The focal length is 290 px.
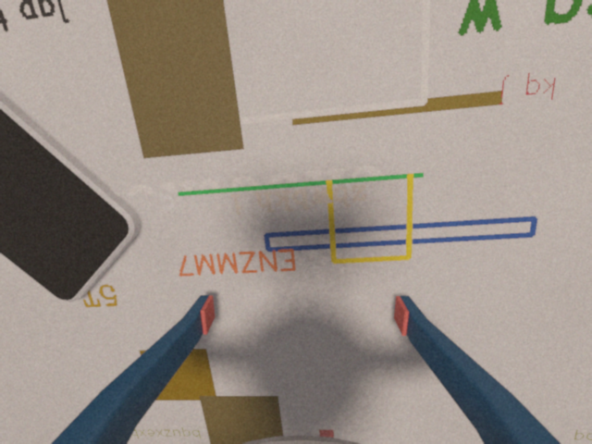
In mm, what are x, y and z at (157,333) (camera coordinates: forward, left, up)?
(181, 85, -69)

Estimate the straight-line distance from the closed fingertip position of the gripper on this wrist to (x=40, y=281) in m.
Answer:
0.150

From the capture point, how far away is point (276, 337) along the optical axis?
0.575 feet

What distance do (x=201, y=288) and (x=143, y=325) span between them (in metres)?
0.047

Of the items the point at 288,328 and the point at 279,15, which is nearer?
the point at 279,15

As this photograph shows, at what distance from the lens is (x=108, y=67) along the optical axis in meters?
0.138

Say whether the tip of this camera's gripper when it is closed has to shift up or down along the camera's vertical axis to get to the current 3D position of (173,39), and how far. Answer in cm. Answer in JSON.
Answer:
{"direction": "up", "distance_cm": 12.9}

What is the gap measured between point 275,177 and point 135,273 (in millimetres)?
100

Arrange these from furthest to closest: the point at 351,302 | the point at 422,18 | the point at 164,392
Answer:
the point at 164,392 > the point at 351,302 > the point at 422,18

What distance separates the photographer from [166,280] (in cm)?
17.0

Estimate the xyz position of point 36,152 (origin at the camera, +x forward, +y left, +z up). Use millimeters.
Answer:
(145, 128, 34)

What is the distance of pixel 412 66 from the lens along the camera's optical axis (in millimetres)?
128

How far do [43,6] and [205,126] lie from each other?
0.088 meters

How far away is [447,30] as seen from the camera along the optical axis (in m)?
0.124

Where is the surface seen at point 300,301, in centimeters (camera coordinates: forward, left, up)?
(16.7, -0.2, -4.5)

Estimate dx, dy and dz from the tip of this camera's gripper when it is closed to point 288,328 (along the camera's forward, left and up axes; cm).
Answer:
(1.3, 0.9, -1.7)

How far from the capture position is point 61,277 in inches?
6.50

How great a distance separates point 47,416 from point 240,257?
0.196 m

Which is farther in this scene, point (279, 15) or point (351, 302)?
point (351, 302)

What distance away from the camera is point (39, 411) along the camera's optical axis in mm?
209

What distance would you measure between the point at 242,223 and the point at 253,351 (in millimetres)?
82

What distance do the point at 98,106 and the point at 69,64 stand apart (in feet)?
0.071

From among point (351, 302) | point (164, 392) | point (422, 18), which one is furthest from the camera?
point (164, 392)

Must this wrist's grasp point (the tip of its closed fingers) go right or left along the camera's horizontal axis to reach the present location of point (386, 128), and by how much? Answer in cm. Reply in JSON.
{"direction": "right", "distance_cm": 3.8}

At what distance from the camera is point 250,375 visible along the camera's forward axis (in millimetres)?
185

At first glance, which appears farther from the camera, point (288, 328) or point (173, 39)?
point (288, 328)

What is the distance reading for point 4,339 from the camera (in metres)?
0.192
